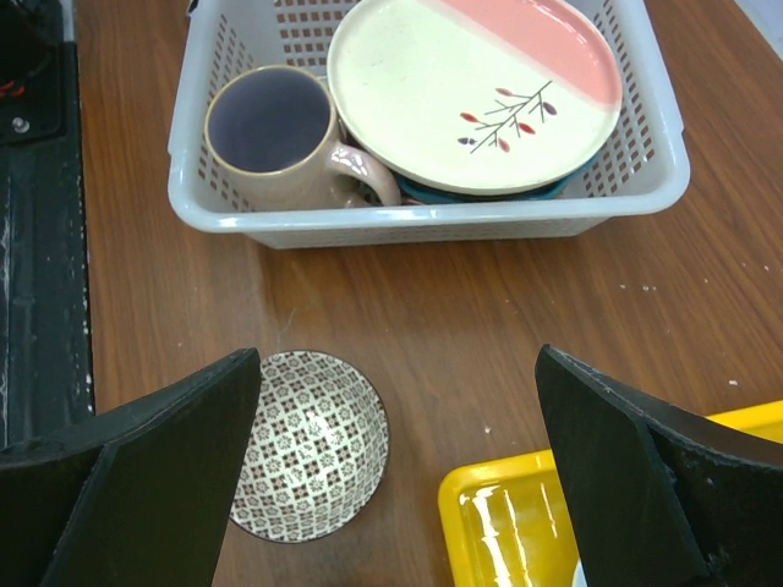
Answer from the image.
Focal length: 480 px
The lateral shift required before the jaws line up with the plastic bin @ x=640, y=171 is 17.3 cm to the right.
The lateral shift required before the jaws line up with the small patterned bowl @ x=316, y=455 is 5.9 cm to the left.
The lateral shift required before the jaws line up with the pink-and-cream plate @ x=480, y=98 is 5.6 cm to the right.
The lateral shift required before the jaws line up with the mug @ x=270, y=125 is 8.7 cm to the left.
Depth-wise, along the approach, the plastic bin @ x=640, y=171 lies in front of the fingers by 20.9 cm.
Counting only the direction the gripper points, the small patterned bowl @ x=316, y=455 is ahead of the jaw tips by 5.3 cm.
